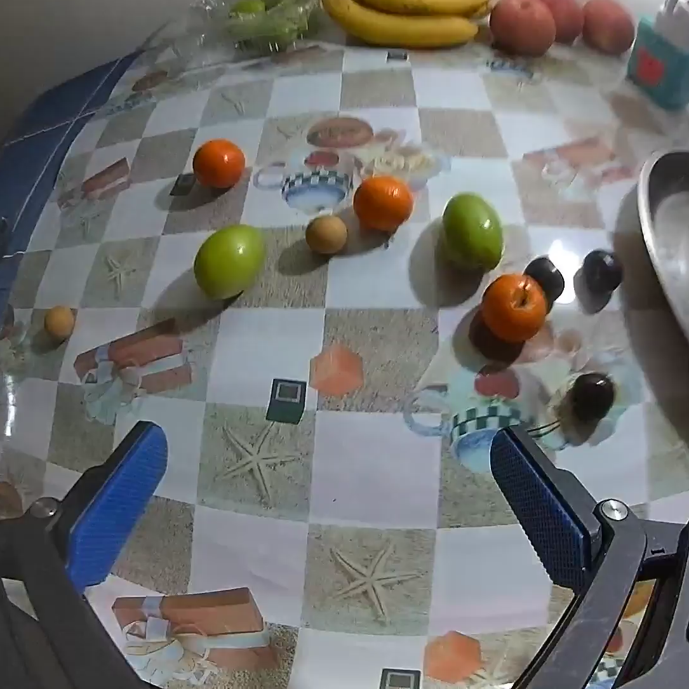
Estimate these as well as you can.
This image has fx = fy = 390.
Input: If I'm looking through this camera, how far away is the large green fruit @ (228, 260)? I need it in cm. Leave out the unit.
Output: 21.6
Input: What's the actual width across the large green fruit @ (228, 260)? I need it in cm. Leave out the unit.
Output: 4.7
